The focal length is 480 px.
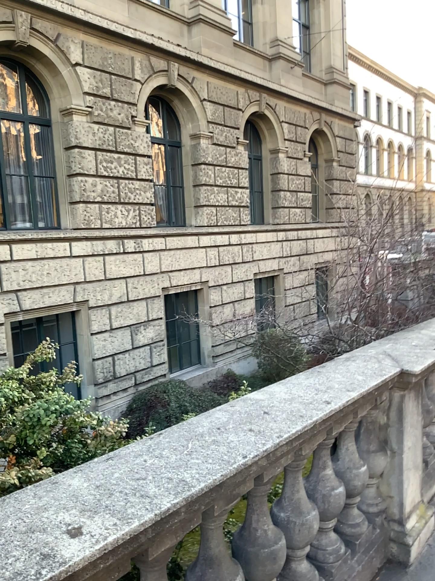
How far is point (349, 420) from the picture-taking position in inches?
86.7

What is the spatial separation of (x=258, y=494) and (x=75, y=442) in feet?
2.75

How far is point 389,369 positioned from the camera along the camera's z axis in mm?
2088

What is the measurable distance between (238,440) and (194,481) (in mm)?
264

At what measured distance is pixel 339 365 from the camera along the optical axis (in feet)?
7.67

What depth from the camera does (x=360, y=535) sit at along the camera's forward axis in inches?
91.0

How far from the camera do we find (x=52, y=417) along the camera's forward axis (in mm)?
1941

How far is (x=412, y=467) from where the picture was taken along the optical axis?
8.33ft

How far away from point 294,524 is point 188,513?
2.46 feet

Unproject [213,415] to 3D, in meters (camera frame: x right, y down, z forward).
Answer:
(-0.01, 0.44, 1.61)

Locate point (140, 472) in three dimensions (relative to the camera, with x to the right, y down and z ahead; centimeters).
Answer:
(-19, 47, 121)

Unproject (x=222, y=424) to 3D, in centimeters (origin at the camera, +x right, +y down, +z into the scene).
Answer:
(2, 45, 154)

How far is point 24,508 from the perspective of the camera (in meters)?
1.04

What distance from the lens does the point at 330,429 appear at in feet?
6.86

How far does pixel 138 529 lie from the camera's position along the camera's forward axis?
102 cm
